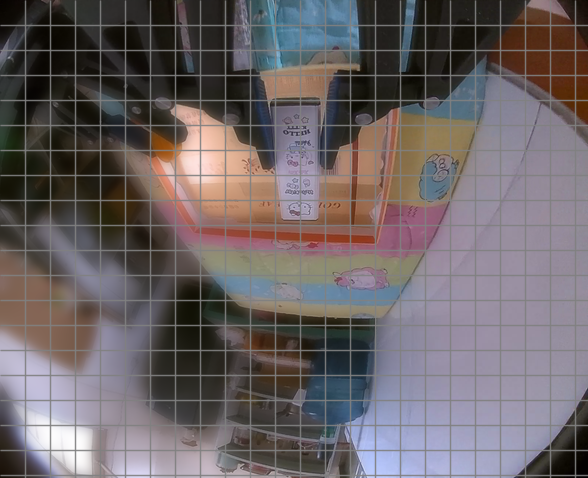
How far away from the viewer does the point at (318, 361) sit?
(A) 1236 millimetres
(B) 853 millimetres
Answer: (B)
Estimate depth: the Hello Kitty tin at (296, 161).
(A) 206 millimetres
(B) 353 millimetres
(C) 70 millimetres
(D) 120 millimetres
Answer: (D)
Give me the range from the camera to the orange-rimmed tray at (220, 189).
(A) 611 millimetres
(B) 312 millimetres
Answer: (B)
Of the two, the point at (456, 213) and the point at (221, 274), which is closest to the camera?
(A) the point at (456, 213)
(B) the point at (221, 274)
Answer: (A)
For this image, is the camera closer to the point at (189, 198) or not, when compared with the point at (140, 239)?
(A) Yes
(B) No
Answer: (A)
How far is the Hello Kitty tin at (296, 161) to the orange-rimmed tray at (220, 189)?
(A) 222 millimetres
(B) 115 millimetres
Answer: (A)
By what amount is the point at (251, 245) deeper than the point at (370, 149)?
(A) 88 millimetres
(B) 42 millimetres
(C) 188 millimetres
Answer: (C)
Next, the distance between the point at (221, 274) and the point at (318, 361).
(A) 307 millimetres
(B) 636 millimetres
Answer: (B)
